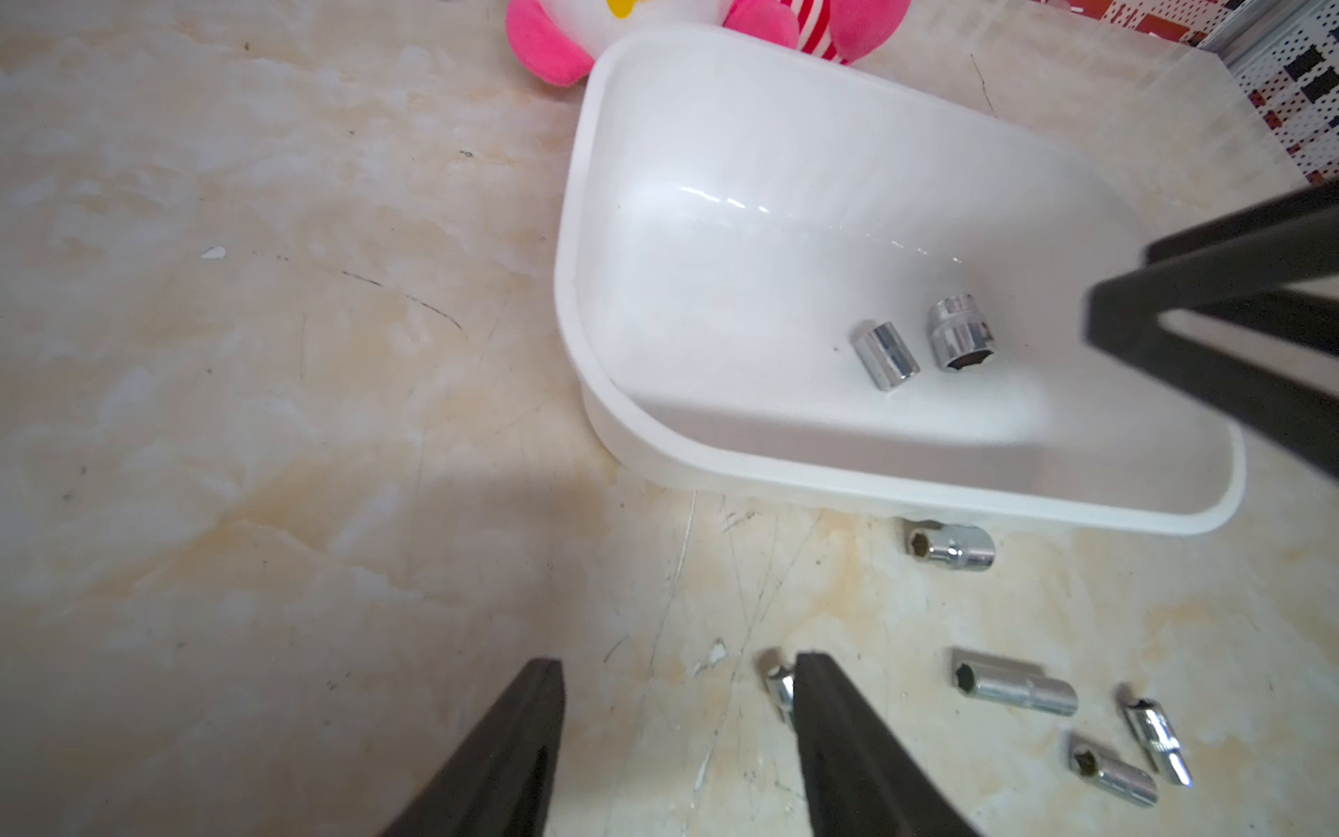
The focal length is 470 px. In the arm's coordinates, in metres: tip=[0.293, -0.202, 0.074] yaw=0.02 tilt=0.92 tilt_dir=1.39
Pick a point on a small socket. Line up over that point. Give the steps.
Small socket: at (778, 684)
Spot straight below the gripper: (624, 666)
Gap right in the image ≈ 0.054 m
Gap up in the image ≈ -0.006 m
Image right, in the arm's axes = (cos(yaw), sin(yaw)) = (cos(0.02), sin(0.02)) = (1.000, 0.020)
Image up, in the arm's axes = (-sin(yaw), cos(yaw)) = (-0.020, 1.000)
Move = gap right × image right + gap up × image up = 0.054 × (1.000, 0.020) + (-0.006) × (-0.020, 1.000) = (0.054, -0.005) m
Target = tip + move = (0.293, -0.202) + (0.054, -0.005) = (0.347, -0.207) m
Length of the move = √(0.054² + (-0.005)²) = 0.054 m
Lined up to begin with (within 0.02 m)? 0.054 ≥ 0.02, so no
